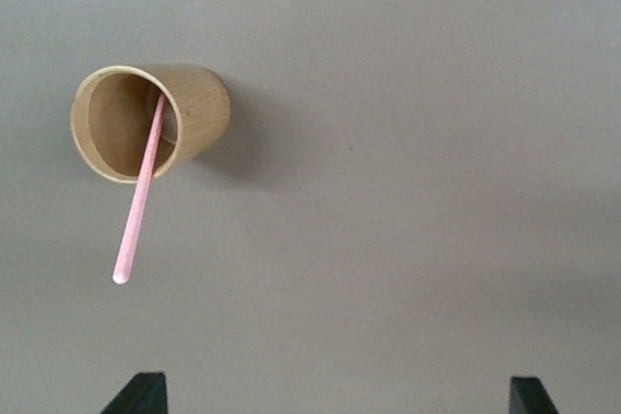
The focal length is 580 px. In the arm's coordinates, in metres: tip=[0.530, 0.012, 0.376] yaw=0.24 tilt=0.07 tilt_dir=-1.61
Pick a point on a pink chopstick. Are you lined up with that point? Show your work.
Pink chopstick: pixel (130, 240)
Going straight down, the gripper lands at: (374, 168)
Offset right in the image ≈ -0.150 m
Offset up in the image ≈ -0.014 m
Image right, in the arm's axes = (cos(yaw), sin(yaw)) = (cos(0.24), sin(0.24)) = (0.971, 0.238)
Image up, in the arm's axes = (-sin(yaw), cos(yaw)) = (-0.238, 0.971)
Move = offset right × image right + offset up × image up = -0.150 × (0.971, 0.238) + (-0.014) × (-0.238, 0.971) = (-0.142, -0.049) m
Target = tip + move = (0.530, 0.012) + (-0.142, -0.049) = (0.388, -0.037) m
Distance to move = √((-0.142)² + (-0.049)²) = 0.150 m
Lined up (within 0.02 m)? 0.150 ≥ 0.02, so no
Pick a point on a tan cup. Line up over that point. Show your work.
Tan cup: pixel (113, 109)
Going straight down, the gripper lands at: (374, 168)
Offset right in the image ≈ -0.200 m
Offset up in the image ≈ 0.062 m
Image right, in the arm's axes = (cos(yaw), sin(yaw)) = (cos(0.24), sin(0.24)) = (0.971, 0.238)
Image up, in the arm's axes = (-sin(yaw), cos(yaw)) = (-0.238, 0.971)
Move = offset right × image right + offset up × image up = -0.200 × (0.971, 0.238) + 0.062 × (-0.238, 0.971) = (-0.209, 0.013) m
Target = tip + move = (0.530, 0.012) + (-0.209, 0.013) = (0.321, 0.025) m
Distance to move = √((-0.209)² + 0.013²) = 0.209 m
Lined up before the move (within 0.02 m)? 0.209 ≥ 0.02, so no
